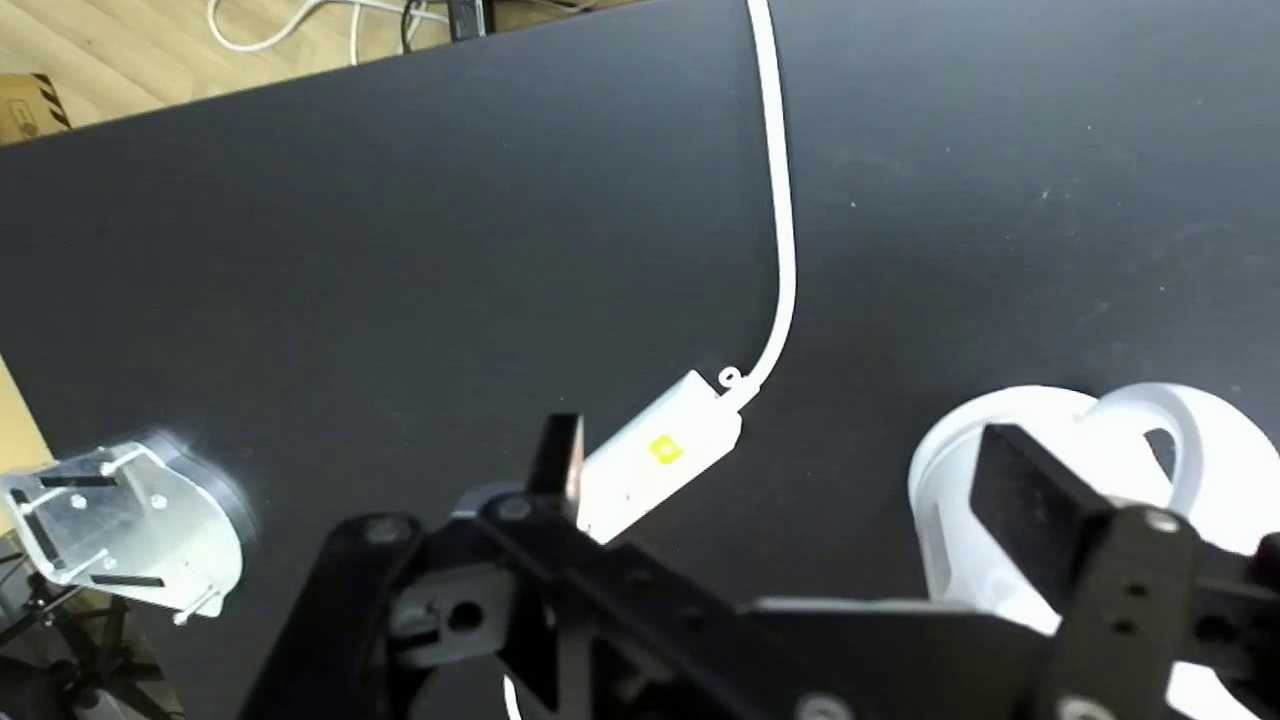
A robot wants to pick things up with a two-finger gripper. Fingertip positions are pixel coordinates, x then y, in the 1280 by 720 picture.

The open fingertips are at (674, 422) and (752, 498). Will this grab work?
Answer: No

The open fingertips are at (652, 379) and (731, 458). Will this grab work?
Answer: Yes

